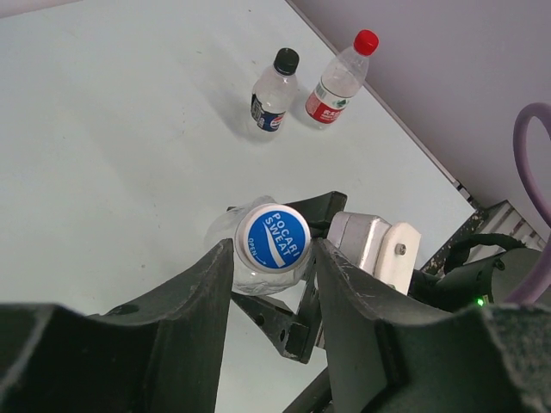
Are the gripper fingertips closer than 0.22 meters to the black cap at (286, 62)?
no
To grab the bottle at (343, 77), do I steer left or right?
Pretty sure it's right.
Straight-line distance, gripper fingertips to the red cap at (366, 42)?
Something like 40.8 centimeters.
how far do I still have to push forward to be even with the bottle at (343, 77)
Still 38.9 centimeters.
